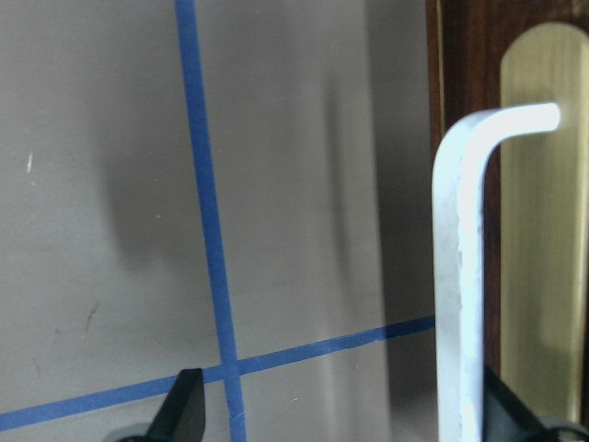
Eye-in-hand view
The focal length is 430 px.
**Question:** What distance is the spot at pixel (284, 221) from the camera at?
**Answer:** About 25.9 cm.

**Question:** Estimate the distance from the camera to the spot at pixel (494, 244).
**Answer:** About 17.1 cm.

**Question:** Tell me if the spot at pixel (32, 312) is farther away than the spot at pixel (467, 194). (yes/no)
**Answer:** Yes.

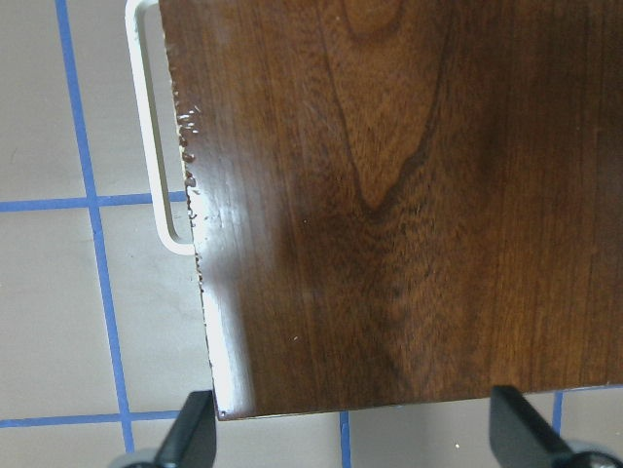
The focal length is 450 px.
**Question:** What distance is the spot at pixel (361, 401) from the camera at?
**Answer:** About 26.4 cm.

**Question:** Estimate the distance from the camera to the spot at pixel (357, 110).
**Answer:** About 23.2 cm.

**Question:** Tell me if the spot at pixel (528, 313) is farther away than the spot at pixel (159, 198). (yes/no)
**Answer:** No.

